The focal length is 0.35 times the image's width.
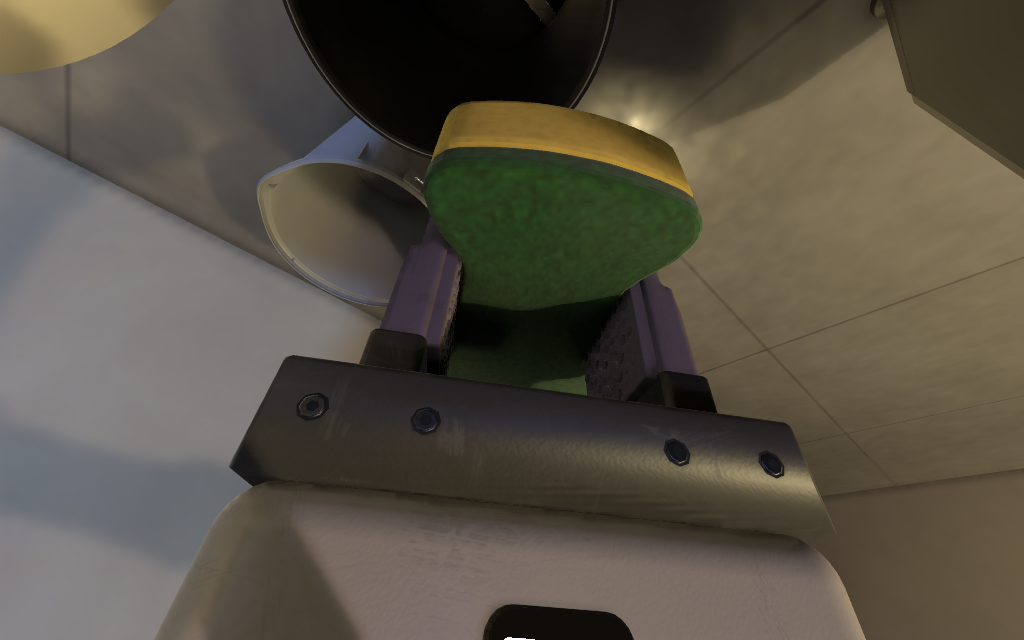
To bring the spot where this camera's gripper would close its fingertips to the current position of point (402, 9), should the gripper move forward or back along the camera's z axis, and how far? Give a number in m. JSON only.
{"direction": "forward", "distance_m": 0.350}

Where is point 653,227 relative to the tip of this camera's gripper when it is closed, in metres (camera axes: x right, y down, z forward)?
(0.024, -0.001, -0.045)

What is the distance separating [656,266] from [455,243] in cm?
4.9

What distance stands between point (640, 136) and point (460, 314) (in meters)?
0.07

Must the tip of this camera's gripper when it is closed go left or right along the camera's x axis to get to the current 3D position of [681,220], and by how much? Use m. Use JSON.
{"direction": "right", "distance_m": 0.030}

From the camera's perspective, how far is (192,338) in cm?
80.5

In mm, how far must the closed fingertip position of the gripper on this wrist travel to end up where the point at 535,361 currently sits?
33

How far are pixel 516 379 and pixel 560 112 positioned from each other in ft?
0.28

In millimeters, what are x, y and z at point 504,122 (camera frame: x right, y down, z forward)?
(-2, -45, 87)

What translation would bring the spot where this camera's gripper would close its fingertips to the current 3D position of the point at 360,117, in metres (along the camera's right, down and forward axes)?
(-0.145, -0.165, 0.219)

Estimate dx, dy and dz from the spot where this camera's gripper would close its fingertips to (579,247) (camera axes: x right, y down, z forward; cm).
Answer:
(0.9, 0.2, -3.9)

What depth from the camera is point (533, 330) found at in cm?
11.6

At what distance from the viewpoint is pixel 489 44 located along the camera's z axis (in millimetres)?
569

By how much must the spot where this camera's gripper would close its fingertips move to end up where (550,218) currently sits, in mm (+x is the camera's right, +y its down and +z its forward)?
(2, -3, -45)

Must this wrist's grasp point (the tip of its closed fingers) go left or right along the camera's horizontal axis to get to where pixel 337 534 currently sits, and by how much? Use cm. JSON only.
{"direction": "left", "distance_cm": 3.0}

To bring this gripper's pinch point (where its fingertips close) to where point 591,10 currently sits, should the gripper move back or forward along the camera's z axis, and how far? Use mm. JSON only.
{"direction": "forward", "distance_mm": 219}

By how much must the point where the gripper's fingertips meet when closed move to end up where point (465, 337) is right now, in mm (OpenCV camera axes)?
(-22, 25, -9)

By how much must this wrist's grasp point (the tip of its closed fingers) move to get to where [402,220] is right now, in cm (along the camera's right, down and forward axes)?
(-23.4, -18.7, 66.5)

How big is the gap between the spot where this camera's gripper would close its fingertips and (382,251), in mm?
676

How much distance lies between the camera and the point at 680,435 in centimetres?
6.9
